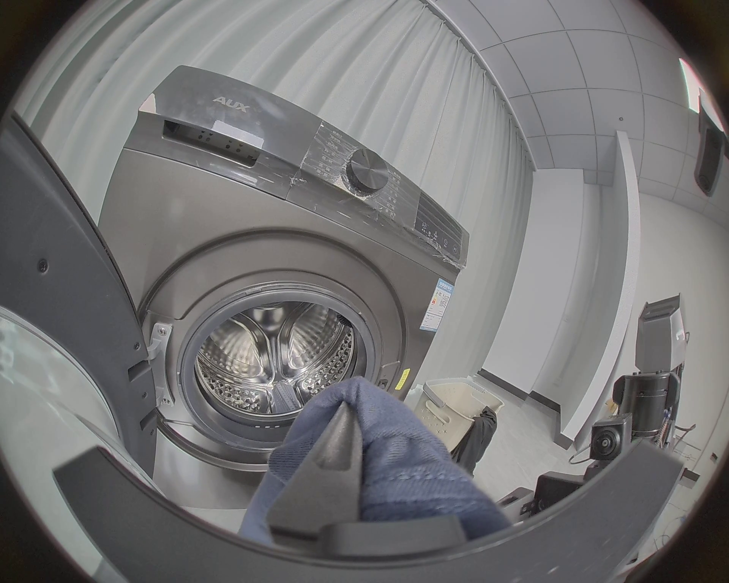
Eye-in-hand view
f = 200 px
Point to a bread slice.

not in the image

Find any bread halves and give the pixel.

not found

